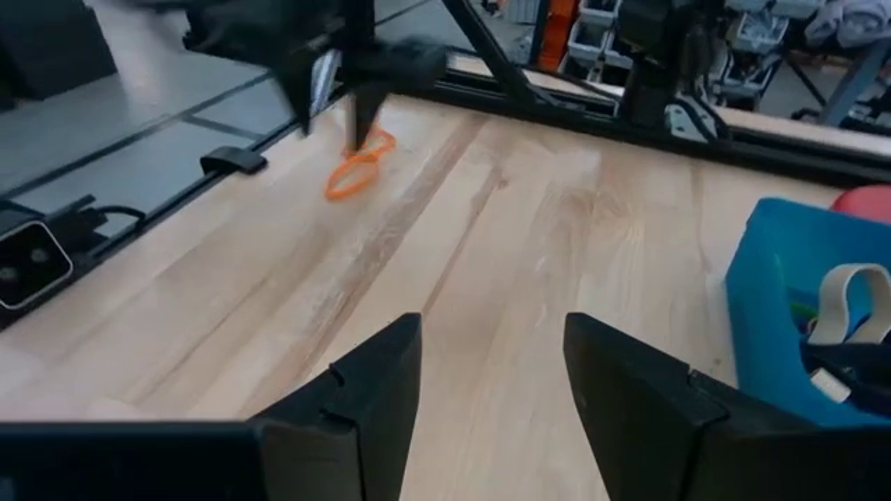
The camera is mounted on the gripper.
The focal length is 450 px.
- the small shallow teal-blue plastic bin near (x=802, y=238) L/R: right
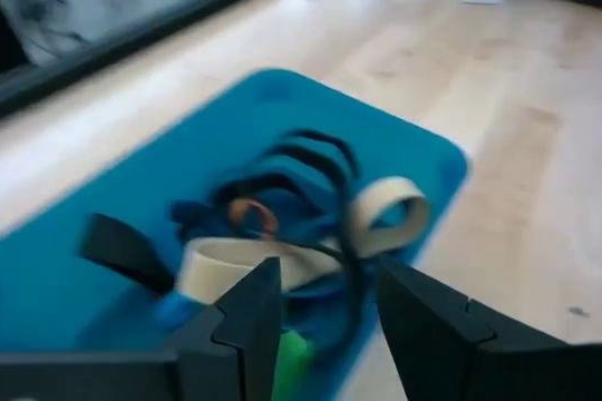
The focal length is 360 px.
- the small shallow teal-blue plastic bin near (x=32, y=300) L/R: left
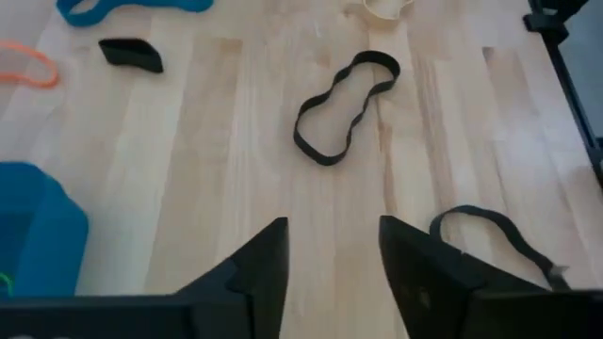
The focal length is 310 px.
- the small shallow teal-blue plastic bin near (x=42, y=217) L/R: left
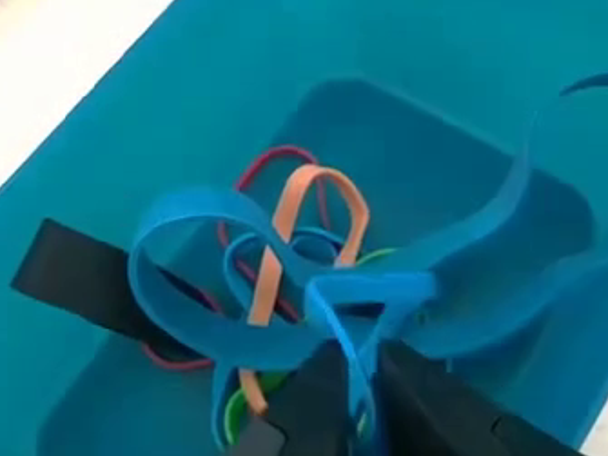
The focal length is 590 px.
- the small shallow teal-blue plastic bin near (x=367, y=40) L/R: right
